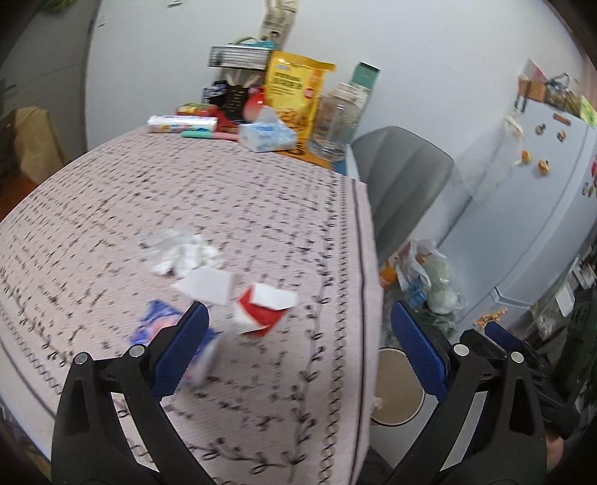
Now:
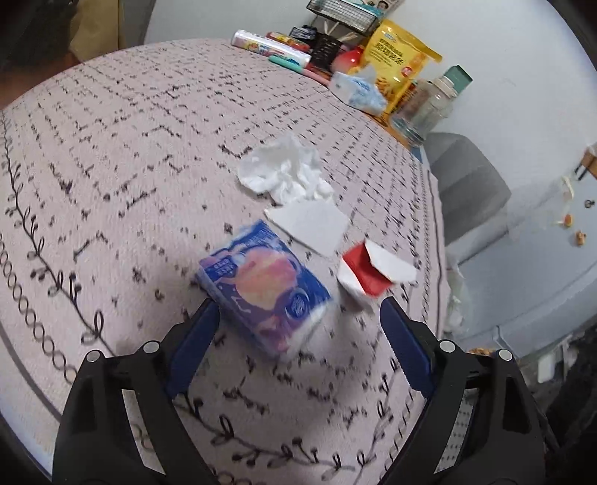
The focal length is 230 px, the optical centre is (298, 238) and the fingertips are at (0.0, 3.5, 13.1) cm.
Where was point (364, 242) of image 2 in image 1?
[255, 285]
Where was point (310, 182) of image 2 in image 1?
[196, 256]
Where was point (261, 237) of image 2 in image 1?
[159, 310]
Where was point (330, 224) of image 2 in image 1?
[215, 281]
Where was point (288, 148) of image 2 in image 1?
[170, 239]
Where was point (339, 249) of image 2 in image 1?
[234, 296]
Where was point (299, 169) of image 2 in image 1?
[184, 249]
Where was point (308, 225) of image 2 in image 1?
[202, 286]
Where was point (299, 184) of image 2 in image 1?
[188, 259]
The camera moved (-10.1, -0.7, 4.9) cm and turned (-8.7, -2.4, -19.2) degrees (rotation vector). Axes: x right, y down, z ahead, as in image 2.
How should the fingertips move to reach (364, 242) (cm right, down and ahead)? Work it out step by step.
Same point in image 1: (255, 285)
Lens distortion: small
Without the rotation = (255, 285) rotated by (8.7, 2.4, 19.2) degrees = (258, 235)
Shift in x = 258 - 364 = -106 px
Pixels from centre = 258 - 298 = -40 px
Depth = (focal length * move right - pixels from centre * move ahead) / shift = (230 * (-10.1) - (-40) * 4.9) / (-106) = (-2323 - (-196)) / (-106) = -2127 / (-106) = 20.1 cm
Right of the camera ~ 5.9 cm
Down from the camera ~ 0.3 cm
From the fingertips = (right, down, depth) - fingertips = (5.9, 0.3, 20.1) - (0.0, 3.5, 13.1) = (5.9, -3.2, 7.0) cm
Would the fingertips close on that exact spot? no
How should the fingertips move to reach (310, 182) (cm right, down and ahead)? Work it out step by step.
Same point in image 1: (196, 256)
Lens distortion: too large to triangulate
Depth ~ 17.1 cm
Right of the camera = (x - centre x) * depth / focal length = (310 - 298) * 17.1 / 230 = 0.9 cm
Down from the camera = (y - centre y) * depth / focal length = (182 - 238) * 17.1 / 230 = -4.2 cm
From the fingertips = (right, down, depth) - fingertips = (0.9, -4.2, 17.1) - (0.0, 3.5, 13.1) = (0.9, -7.7, 4.0) cm
Would the fingertips close on that exact spot? no
